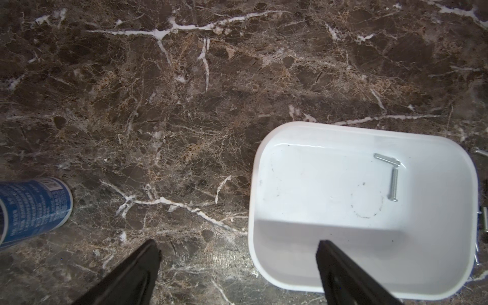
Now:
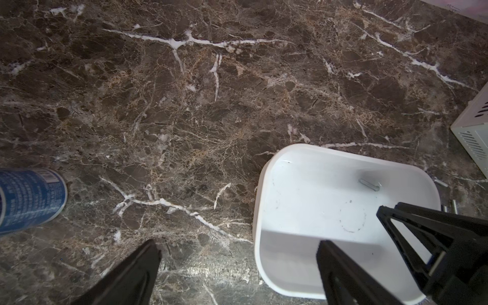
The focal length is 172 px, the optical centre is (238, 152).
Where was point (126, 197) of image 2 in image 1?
[127, 199]
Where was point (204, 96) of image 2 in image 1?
[195, 86]
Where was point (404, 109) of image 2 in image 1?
[432, 69]
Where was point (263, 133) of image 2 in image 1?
[262, 118]
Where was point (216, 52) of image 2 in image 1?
[203, 36]
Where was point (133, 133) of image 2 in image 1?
[127, 134]
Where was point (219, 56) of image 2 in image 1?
[206, 40]
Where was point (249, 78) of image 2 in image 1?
[241, 60]
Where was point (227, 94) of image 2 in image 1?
[219, 80]
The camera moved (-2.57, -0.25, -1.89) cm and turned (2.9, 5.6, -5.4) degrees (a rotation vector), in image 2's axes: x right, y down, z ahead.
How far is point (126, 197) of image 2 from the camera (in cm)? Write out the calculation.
In image 1: (127, 199)
Lens distortion: small
With the camera's turn undone = (127, 199) rotated by (-2.9, -5.6, 5.4) degrees = (95, 200)
Disparity in x = 95 − 126 = -31 px
Pixels from centre = 95 − 238 = -143 px
Depth = (focal length × move right − pixels from centre × move ahead) ÷ disparity = (172 × (-2.57) − (-143) × (-1.89)) ÷ (-31) = (-442.04 − 270.27) ÷ (-31) = -712.31 ÷ (-31) = 23.0 cm
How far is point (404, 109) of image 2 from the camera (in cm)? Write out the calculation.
In image 1: (432, 69)
Lens distortion: small, but non-square pixels can throw off triangulation
Estimated depth ≈ 30.8 cm
